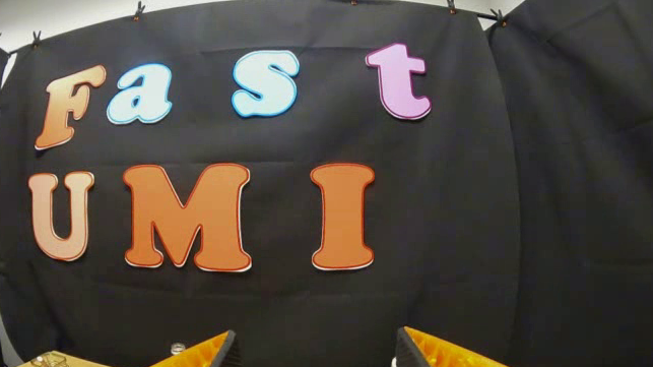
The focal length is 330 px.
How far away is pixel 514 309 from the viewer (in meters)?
0.77

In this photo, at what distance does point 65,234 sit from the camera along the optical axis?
0.67 meters

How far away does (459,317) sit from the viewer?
0.76 meters

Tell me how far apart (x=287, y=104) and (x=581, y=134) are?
81.0 centimetres

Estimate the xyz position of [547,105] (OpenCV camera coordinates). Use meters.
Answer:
(0.659, -0.267, 0.772)

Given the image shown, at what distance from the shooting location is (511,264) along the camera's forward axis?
79.5 cm

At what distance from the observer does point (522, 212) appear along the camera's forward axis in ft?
2.70

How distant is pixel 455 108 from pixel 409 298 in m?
0.61

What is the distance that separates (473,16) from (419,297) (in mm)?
1103

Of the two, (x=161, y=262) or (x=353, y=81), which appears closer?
(x=161, y=262)

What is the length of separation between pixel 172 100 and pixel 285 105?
319mm

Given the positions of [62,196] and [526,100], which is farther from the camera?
[526,100]

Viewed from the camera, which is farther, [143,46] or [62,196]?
[143,46]

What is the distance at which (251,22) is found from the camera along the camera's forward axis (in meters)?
0.87

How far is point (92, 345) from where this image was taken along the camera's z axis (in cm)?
64.1

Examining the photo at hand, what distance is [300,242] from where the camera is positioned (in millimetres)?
760

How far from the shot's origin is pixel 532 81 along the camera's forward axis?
2.704 ft

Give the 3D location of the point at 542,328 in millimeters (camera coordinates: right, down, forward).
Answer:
(611, 449, 666)

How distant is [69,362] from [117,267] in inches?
16.41

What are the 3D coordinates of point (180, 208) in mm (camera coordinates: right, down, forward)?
(-362, 70, 743)

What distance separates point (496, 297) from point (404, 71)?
30.54 inches
